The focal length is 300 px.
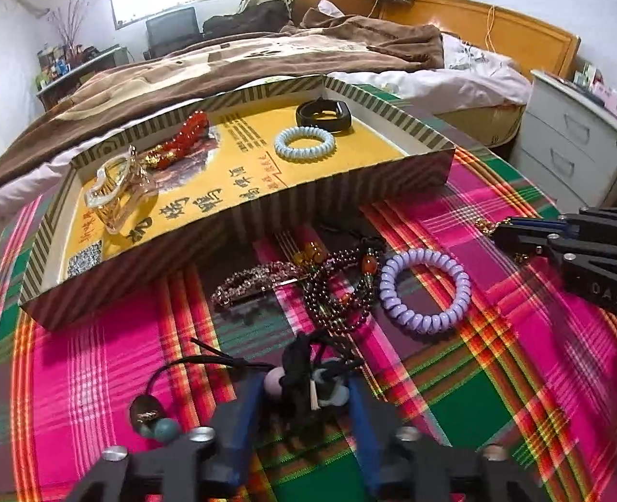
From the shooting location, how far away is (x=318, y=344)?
12.8 centimetres

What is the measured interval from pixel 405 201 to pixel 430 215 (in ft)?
0.07

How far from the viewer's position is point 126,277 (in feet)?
0.49

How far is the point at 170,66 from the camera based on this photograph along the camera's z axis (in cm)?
87.0

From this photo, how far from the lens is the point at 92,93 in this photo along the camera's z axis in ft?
2.48

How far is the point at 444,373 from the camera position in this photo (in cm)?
12.2

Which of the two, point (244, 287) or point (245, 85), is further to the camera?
point (245, 85)

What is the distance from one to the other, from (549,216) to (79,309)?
1.234 ft

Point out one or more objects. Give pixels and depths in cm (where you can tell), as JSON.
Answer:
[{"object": "black wristband", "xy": [323, 114]}, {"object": "striped box", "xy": [358, 189], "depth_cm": 18.7}, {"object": "rhinestone clip", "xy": [251, 285], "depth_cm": 15.1}, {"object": "tangled black cord necklace", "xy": [304, 372]}, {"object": "purple spiral hair tie", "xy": [425, 290]}, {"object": "pale blue spiral tie", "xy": [304, 142]}]

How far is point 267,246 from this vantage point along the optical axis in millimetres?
181

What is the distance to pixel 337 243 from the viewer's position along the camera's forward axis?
0.18 metres

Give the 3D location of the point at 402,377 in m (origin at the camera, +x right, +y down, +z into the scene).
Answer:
(0.044, 0.057, 0.122)

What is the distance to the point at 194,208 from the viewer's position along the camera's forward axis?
206 millimetres

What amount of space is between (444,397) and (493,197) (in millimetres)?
181

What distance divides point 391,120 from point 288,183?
0.13 m

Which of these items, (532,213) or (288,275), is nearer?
(288,275)

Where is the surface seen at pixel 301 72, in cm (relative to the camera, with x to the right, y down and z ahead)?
(-1.6, -48.5, 69.4)
